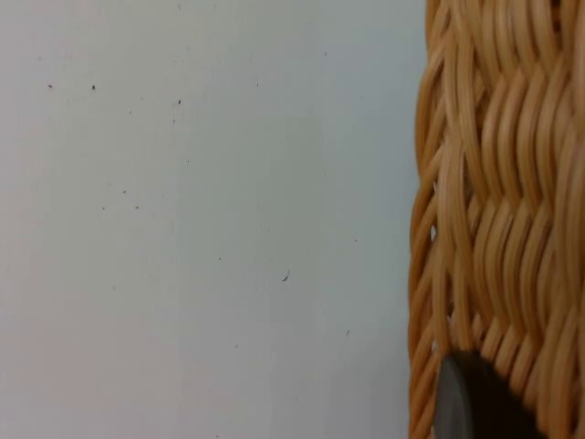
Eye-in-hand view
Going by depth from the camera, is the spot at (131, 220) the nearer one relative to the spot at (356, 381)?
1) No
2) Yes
2) Yes
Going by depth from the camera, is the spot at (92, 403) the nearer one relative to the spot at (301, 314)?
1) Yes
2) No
1) Yes
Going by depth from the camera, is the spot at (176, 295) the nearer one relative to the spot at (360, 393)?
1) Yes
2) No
1) Yes
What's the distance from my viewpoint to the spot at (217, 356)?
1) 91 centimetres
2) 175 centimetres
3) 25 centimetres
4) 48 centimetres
3) 25 centimetres
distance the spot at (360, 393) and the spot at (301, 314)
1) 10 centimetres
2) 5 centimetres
2) 5 centimetres
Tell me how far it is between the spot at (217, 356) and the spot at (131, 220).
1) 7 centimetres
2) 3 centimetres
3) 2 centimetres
1) 7 centimetres
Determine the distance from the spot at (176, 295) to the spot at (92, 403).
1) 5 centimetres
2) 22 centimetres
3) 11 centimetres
1) 5 centimetres
